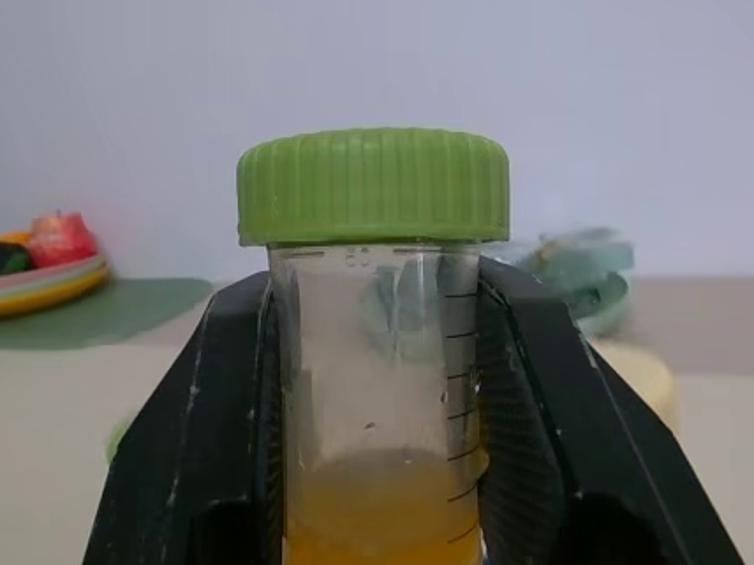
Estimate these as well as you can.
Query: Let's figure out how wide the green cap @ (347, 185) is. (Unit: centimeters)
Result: About 1.2 centimeters
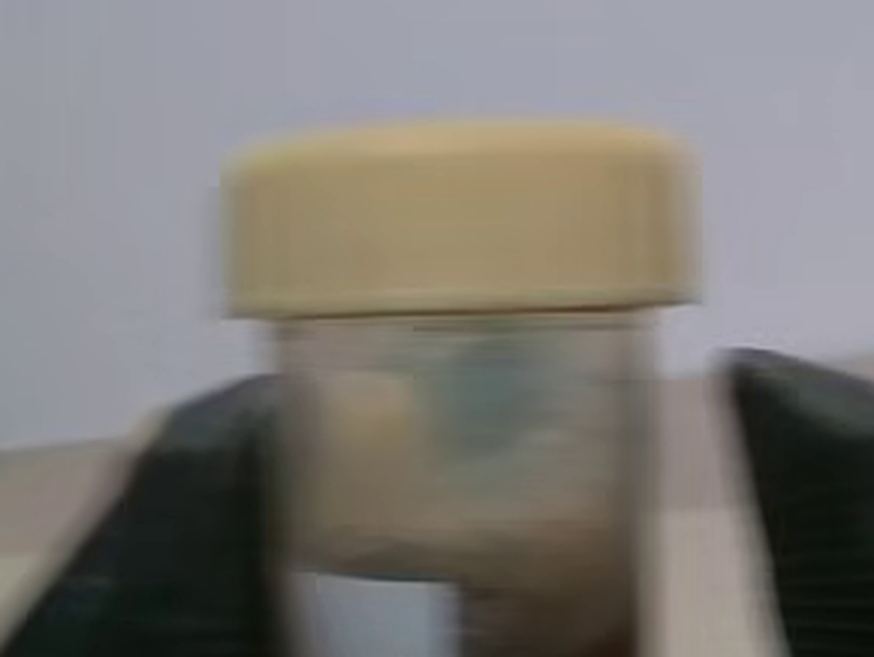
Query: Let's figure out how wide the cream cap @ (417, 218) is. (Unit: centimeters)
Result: About 1.3 centimeters
